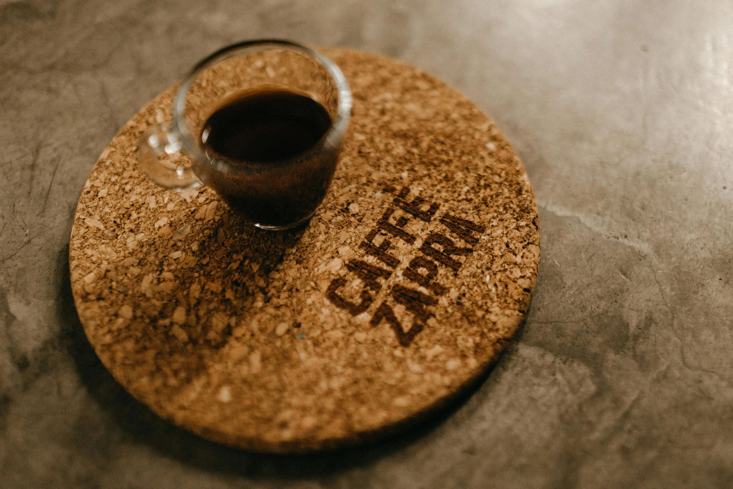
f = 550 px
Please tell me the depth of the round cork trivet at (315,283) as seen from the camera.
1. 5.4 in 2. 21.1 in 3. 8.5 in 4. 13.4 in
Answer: 3. 8.5 in
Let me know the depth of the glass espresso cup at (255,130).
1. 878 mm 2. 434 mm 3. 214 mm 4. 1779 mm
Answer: 3. 214 mm
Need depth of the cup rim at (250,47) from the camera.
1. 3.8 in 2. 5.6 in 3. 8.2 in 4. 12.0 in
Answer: 3. 8.2 in
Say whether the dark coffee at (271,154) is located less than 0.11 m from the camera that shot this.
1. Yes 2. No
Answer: 2. No
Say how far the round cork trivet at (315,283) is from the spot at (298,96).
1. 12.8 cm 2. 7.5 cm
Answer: 2. 7.5 cm
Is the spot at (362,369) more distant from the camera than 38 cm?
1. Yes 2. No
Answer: 2. No
